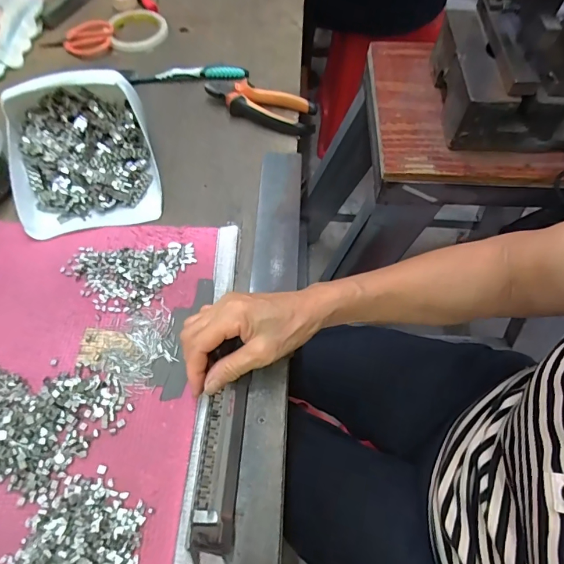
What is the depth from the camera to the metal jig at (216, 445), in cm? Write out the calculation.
Opposite edges: (231, 339), (209, 552)
Real size across the line of sight ≈ 17.7 cm
Size in pixels = √((231 - 209)² + (552 - 339)²) = 214 px
Focal length ≈ 400 px
Depth = focal length · real size / size in pixels = 400 · 17.7 / 214 = 33.1 cm
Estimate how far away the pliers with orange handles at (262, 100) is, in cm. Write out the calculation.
Opposite edges: (205, 90), (314, 124)
Real size across the line of sight ≈ 15.6 cm
Size in pixels = √((314 - 205)² + (124 - 90)²) = 114 px
Depth = focal length · real size / size in pixels = 400 · 15.6 / 114 = 54.7 cm
